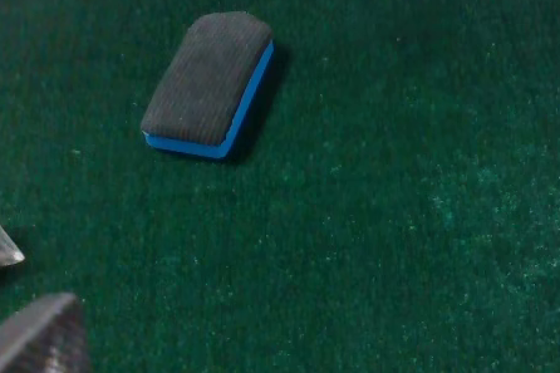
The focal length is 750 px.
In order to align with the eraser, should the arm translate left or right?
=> Left.
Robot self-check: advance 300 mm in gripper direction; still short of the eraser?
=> Yep.
